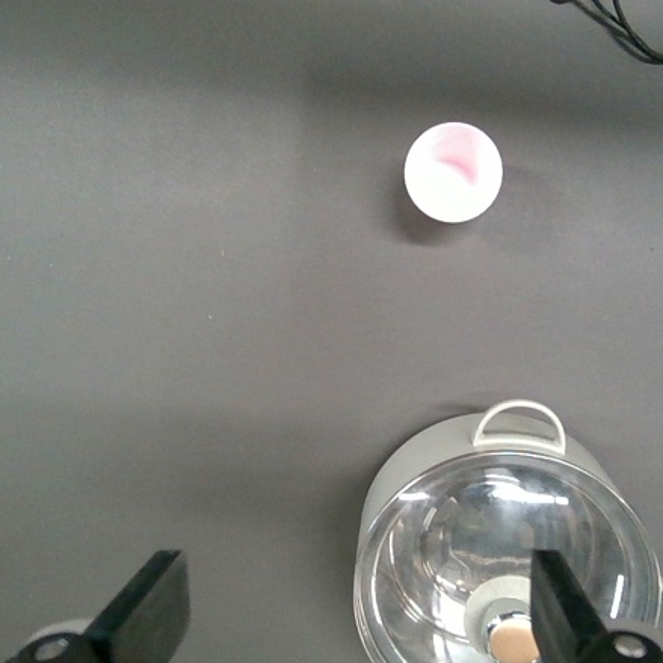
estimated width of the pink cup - 7.9 centimeters
